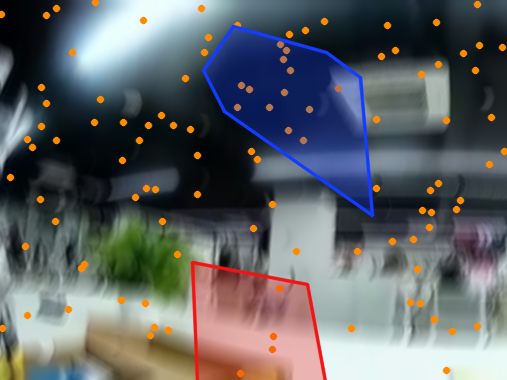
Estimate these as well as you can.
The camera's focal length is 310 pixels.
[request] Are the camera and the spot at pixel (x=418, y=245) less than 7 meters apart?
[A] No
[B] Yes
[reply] [B] Yes
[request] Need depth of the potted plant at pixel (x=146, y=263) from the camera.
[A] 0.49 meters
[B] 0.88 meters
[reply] [B] 0.88 meters
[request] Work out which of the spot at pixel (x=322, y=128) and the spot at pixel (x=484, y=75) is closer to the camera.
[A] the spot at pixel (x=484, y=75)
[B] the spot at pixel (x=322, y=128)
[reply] [A] the spot at pixel (x=484, y=75)
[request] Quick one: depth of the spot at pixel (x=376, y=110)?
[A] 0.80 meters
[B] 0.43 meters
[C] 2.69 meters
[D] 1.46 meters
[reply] [C] 2.69 meters
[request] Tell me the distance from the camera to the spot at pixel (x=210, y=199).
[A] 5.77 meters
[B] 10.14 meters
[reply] [A] 5.77 meters
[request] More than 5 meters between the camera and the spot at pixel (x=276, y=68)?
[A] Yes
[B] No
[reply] [B] No
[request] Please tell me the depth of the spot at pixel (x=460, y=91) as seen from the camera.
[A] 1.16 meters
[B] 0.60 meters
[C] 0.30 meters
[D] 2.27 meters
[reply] [D] 2.27 meters
